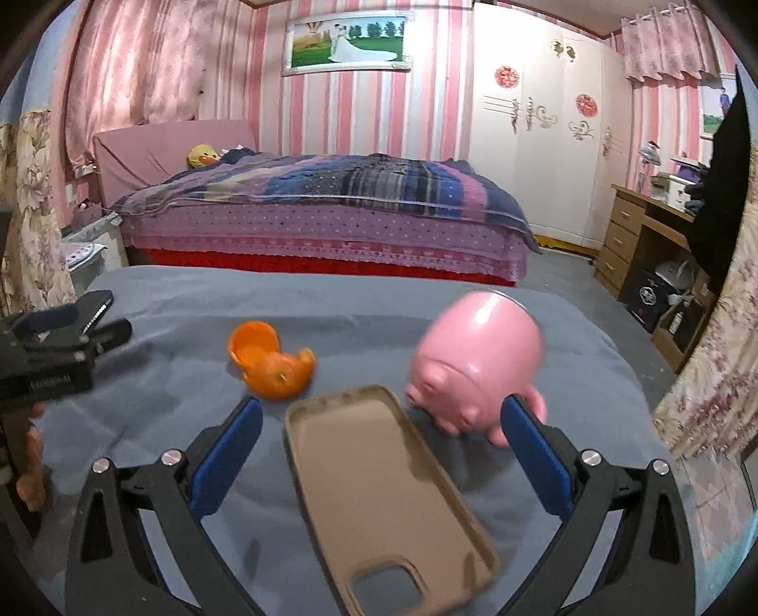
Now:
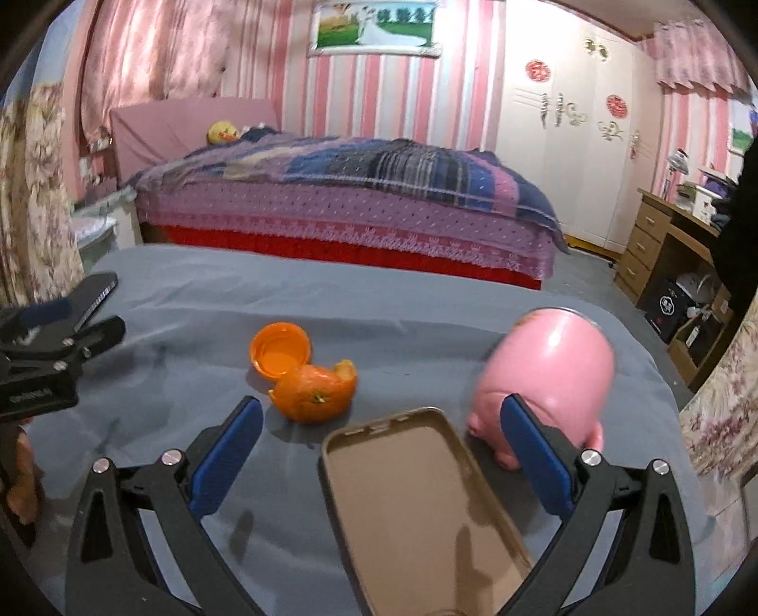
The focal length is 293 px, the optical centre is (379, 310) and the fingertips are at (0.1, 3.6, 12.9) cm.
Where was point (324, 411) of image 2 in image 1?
[287, 388]
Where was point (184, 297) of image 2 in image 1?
[174, 307]
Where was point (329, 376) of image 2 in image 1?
[292, 360]
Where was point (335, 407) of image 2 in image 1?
[296, 385]
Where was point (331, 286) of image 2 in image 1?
[300, 292]
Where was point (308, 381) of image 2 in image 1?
[274, 365]
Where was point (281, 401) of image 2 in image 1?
[253, 382]
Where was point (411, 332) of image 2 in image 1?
[363, 324]
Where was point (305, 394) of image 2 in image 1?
[272, 375]
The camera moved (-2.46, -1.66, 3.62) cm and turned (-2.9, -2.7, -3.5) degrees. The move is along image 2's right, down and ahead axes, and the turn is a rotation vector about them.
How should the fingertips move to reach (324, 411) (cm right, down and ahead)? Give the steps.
Same point in image 1: (287, 388)
Lens distortion: small
Corrected for the turn = (287, 388) rotated by (2.9, 2.7, 3.5) degrees = (299, 366)
Disparity in y = 366 − 411 = -45 px
Pixels from centre = 366 − 310 = 56 px
Depth = (focal length × move down − pixels from centre × move ahead) / disparity = (293 × (-1.66) − 56 × 3.62) / (-45) = (-486.38 − 202.72) / (-45) = -689.1 / (-45) = 15.3 cm
Right of the camera ≈ -3.0 cm
Down from the camera ≈ 5.5 cm
Offset = (right, down, depth) − fingertips = (-3.0, 5.5, 15.3) − (0.1, 3.6, 12.9) = (-3.1, 1.9, 2.4) cm
Between the fingers? no
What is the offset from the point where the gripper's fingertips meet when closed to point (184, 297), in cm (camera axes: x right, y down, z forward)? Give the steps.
Same point in image 1: (174, 307)
Lens distortion: too large to triangulate
Depth by eye ≈ 22.8 cm
Right of the camera ≈ -18.1 cm
Down from the camera ≈ -1.2 cm
Offset = (right, down, depth) − fingertips = (-18.1, -1.2, 22.8) − (0.1, 3.6, 12.9) = (-18.2, -4.8, 9.9) cm
Between the fingers? no
